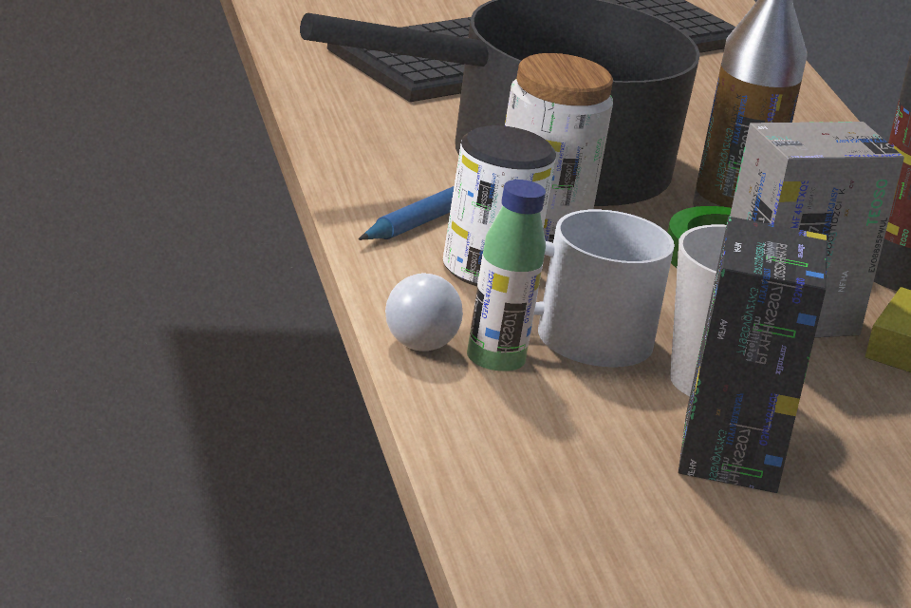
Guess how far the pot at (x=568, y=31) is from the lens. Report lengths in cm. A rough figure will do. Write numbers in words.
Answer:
Two hundred nineteen centimetres.
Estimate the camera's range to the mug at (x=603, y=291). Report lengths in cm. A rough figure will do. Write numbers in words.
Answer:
One hundred seventy-eight centimetres.
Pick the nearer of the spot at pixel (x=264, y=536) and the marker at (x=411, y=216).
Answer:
The marker at (x=411, y=216).
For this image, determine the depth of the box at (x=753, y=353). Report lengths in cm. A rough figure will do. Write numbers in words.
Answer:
One hundred sixty-three centimetres.
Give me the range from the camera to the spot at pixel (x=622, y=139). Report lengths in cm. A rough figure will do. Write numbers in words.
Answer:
Two hundred four centimetres.
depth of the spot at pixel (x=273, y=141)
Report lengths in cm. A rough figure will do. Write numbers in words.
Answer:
Two hundred fourteen centimetres.
